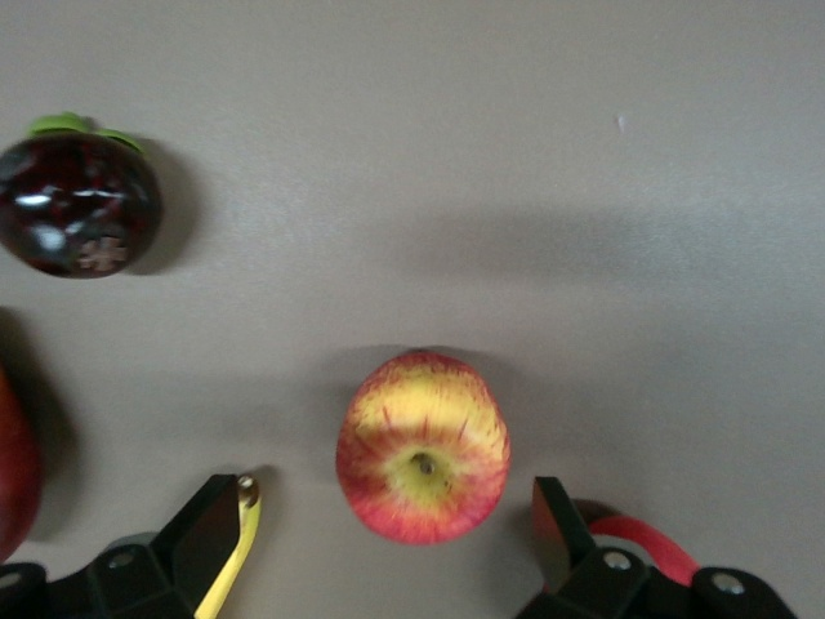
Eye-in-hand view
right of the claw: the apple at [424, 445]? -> Yes
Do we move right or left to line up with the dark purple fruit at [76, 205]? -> Left
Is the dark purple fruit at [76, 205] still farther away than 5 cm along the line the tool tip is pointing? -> No
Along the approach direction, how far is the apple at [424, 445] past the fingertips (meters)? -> 0.020 m
